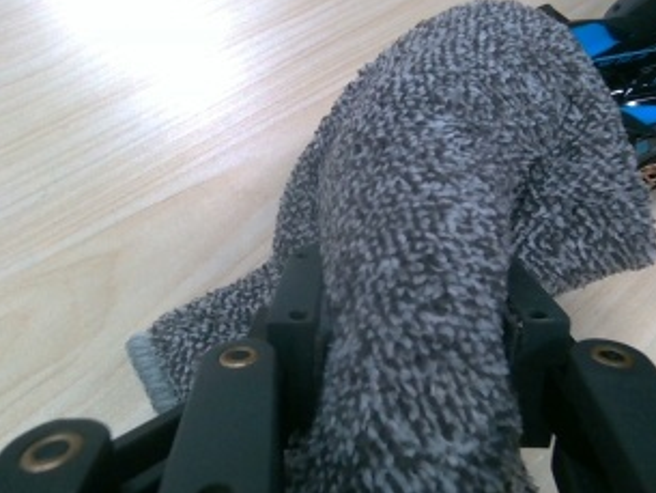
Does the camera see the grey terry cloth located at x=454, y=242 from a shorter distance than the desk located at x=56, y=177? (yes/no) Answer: yes
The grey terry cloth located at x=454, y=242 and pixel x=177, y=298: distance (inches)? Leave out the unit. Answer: 4.1
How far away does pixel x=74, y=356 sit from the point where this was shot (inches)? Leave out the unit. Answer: 5.4
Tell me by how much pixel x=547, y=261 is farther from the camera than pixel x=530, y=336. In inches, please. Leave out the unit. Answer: 1.0
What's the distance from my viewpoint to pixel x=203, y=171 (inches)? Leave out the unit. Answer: 6.9
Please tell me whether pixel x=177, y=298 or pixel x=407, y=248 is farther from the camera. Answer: pixel x=177, y=298
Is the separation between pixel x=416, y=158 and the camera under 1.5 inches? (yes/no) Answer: no
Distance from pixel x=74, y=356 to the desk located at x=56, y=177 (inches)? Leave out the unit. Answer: 2.9
